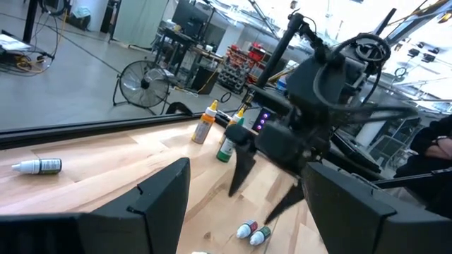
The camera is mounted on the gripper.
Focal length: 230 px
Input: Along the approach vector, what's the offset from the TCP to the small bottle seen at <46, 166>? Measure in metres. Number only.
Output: 0.169
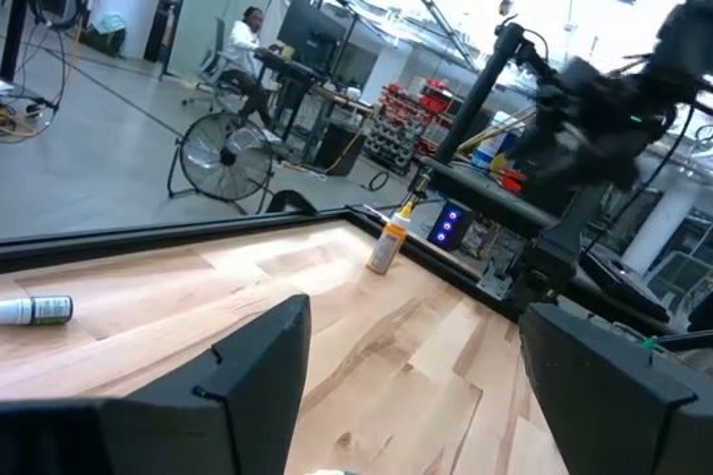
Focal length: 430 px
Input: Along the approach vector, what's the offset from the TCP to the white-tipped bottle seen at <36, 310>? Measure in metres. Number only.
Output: 0.164
